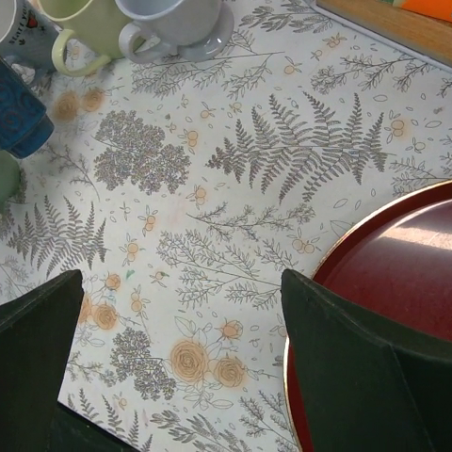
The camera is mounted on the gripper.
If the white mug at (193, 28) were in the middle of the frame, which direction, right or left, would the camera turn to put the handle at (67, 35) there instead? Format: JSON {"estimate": "left"}
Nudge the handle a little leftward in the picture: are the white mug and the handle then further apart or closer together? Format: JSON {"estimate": "further apart"}
